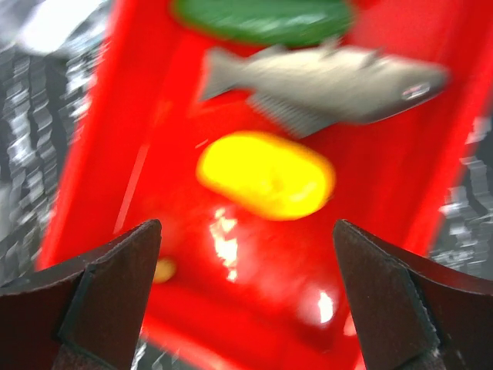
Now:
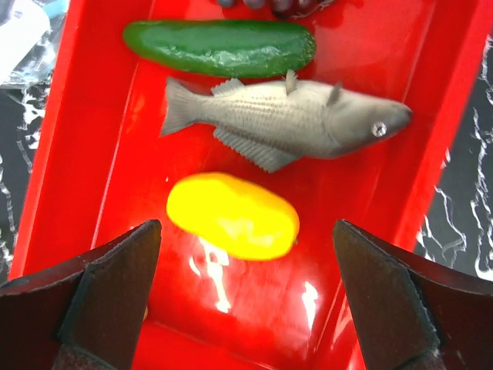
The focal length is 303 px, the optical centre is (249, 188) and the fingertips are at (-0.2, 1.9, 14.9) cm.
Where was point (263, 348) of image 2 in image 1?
[287, 312]
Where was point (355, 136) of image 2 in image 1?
[389, 99]
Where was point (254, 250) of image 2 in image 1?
[283, 208]
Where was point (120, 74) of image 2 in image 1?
[164, 42]
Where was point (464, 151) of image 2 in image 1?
out of view
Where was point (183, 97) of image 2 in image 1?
[222, 64]
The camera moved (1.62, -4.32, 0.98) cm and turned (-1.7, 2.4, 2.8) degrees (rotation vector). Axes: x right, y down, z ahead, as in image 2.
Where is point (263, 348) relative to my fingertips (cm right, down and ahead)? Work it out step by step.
Same point in image 1: (287, 312)
Lens distortion: small
Corrected for the turn = (287, 312) rotated by (1.7, -2.4, -2.8) degrees = (279, 299)
Parallax in y = 299 - 348 = -49 px
Pixels from centre = 299 - 188 = 111 px
Depth = (focal length × move down - pixels from centre × move ahead) / parallax = (303 × (-4.32) - 111 × 0.98) / (-49) = (-1308.96 - 108.78) / (-49) = -1417.74 / (-49) = 28.9 cm
Right of the camera = (x - centre x) × depth / focal length = (263 - 249) × 28.9 / 303 = 1.3 cm
Down from the camera = (y - centre y) × depth / focal length = (348 - 188) × 28.9 / 303 = 15.3 cm
From the fingertips = (right, down, depth) - fingertips = (1.3, 15.3, 28.9) - (-0.2, 1.9, 14.9) = (1.5, 13.4, 14.0) cm
Between the fingers? no
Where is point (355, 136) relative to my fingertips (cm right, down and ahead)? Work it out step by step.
Same point in image 1: (389, 99)
Lens distortion: small
Corrected for the turn = (389, 99) rotated by (1.7, -2.4, -2.8) degrees = (370, 84)
Parallax in y = 84 - 136 = -52 px
Pixels from centre = 84 - 188 = -104 px
Depth = (focal length × move down - pixels from centre × move ahead) / parallax = (303 × (-4.32) - (-104) × 0.98) / (-52) = (-1308.96 - (-101.92)) / (-52) = -1207.04 / (-52) = 23.2 cm
Right of the camera = (x - centre x) × depth / focal length = (355 - 249) × 23.2 / 303 = 8.1 cm
Down from the camera = (y - centre y) × depth / focal length = (136 - 188) × 23.2 / 303 = -4.0 cm
From the fingertips = (right, down, depth) - fingertips = (8.1, -4.0, 23.2) - (-0.2, 1.9, 14.9) = (8.3, -5.9, 8.3) cm
Between the fingers? no
